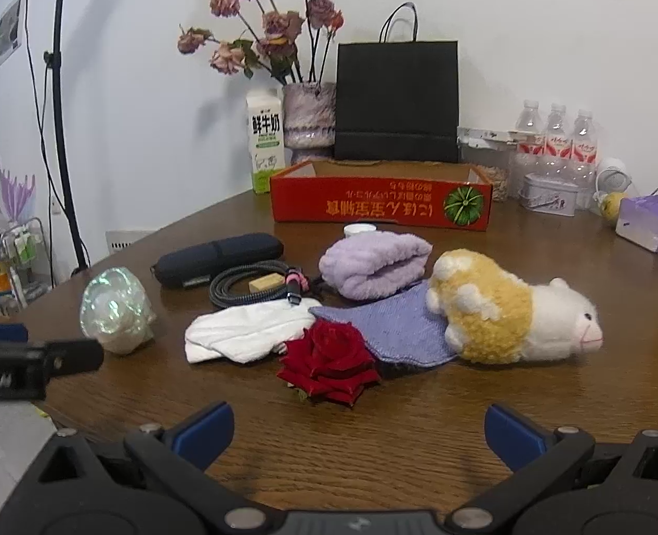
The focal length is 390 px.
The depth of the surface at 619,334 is 0.264 m.
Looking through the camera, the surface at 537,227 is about 0.551 m away.
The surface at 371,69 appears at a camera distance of 0.713 m.
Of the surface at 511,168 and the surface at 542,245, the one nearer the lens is the surface at 542,245.
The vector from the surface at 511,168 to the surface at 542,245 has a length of 0.289 m.
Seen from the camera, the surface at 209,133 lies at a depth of 1.021 m.
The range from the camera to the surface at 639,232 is 0.486 m.
